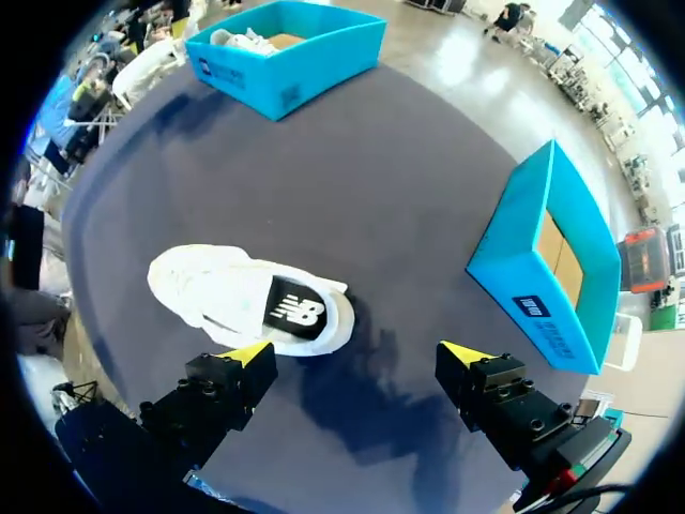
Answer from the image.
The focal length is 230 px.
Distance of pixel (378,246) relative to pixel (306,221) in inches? 4.2 inches
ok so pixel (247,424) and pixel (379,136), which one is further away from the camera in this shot pixel (379,136)
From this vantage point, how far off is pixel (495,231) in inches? 12.2 inches
